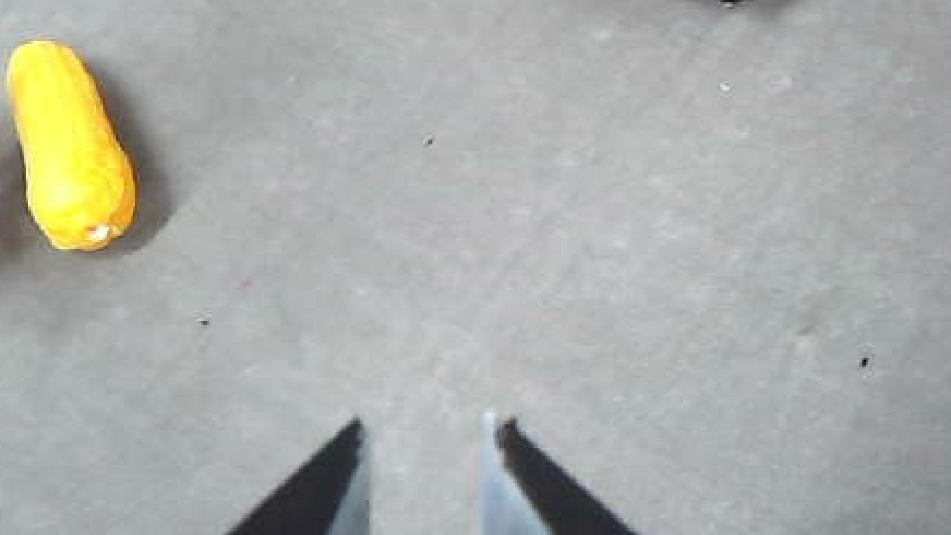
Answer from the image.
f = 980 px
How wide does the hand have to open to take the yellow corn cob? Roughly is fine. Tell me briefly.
Roughly 4 centimetres.
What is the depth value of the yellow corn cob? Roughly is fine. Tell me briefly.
Looks like 44 centimetres.
